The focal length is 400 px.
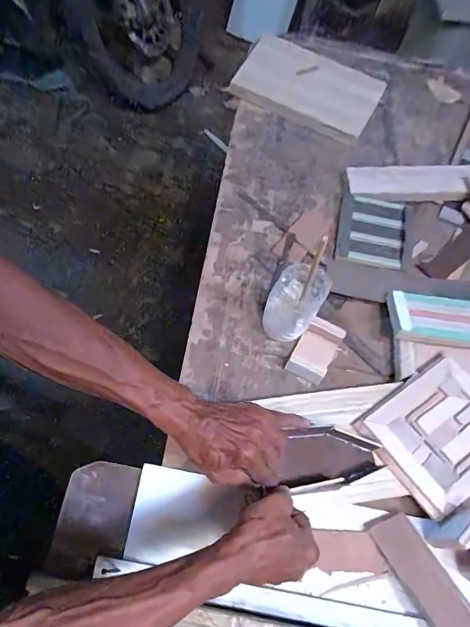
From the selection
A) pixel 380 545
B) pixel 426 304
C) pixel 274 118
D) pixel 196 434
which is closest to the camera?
pixel 196 434

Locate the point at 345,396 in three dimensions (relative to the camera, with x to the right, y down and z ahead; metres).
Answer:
(0.141, 0.116, 0.528)

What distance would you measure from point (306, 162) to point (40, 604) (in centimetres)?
70.5

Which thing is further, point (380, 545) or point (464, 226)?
point (464, 226)

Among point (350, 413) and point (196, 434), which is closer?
point (196, 434)

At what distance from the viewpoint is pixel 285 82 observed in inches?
31.71

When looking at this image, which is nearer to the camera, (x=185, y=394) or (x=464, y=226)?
(x=185, y=394)

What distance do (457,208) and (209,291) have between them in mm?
416

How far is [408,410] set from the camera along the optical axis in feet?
1.686

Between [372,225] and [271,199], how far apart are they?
0.159 metres

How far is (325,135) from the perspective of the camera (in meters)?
0.772

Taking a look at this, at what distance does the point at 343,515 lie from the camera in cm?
45.0

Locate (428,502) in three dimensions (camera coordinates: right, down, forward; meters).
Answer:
(0.228, 0.227, 0.458)

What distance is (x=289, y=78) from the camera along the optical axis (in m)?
0.805

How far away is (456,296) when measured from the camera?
24.68 inches

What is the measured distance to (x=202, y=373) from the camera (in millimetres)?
537

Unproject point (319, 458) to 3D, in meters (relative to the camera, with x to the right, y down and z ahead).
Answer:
(0.099, 0.175, 0.456)

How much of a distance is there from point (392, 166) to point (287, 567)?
64.1cm

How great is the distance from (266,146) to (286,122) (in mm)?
61

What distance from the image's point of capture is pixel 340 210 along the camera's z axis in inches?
27.36

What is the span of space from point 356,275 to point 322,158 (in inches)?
8.81

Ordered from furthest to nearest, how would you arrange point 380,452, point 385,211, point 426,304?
point 385,211, point 426,304, point 380,452

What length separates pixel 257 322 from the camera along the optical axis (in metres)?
0.582
